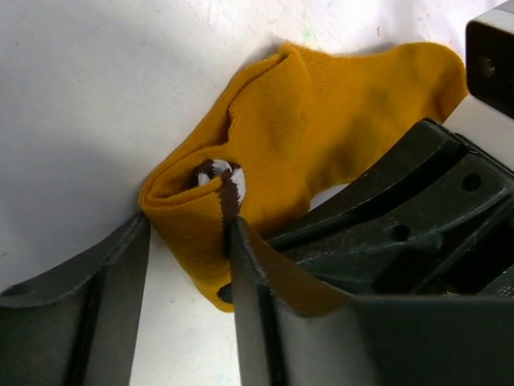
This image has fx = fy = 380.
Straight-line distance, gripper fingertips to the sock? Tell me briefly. I estimate 7.8 cm.
